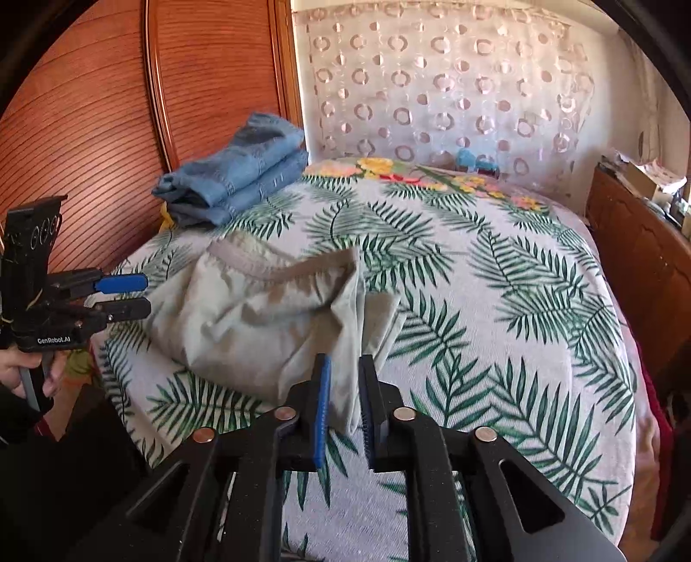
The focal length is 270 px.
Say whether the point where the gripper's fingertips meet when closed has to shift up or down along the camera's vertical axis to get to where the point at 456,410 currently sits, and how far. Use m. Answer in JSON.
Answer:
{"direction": "down", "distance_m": 0.036}

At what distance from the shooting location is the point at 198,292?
0.694ft

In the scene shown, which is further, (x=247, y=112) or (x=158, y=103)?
(x=247, y=112)

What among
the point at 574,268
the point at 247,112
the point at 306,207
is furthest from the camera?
the point at 247,112

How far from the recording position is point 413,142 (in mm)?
1753

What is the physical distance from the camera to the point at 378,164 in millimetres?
1308

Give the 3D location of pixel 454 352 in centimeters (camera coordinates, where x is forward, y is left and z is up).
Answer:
(18.5, -8.2, -4.2)

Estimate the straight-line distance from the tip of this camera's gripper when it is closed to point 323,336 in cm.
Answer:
5.4

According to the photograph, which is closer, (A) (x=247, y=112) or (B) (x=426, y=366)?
(B) (x=426, y=366)

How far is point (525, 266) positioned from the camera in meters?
0.256

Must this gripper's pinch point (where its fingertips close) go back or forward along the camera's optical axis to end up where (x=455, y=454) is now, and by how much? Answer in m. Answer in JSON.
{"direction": "back", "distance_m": 0.065}

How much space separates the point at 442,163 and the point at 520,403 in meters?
2.048

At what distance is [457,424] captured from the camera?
14.3 cm

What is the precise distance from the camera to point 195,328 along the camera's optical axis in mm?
194

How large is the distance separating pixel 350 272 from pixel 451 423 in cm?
13.1

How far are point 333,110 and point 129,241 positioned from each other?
1.861 m

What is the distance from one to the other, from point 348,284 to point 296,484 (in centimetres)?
14.3

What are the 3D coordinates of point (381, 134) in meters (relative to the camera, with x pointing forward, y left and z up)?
(1.814, -0.301, 1.262)

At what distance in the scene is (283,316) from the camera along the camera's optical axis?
0.200 m

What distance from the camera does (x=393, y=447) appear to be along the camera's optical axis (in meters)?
0.068

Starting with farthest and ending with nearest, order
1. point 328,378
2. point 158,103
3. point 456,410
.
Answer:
point 158,103 > point 456,410 > point 328,378

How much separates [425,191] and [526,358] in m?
0.334

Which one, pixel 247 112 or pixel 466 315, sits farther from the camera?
pixel 247 112

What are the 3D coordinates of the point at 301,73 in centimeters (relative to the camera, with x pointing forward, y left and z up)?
(164.9, 34.8, 186.0)

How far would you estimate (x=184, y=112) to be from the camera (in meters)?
0.666

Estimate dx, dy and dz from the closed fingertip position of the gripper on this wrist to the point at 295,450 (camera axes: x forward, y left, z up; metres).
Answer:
(-0.063, 0.015, -0.007)

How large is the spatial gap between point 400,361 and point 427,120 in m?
2.024
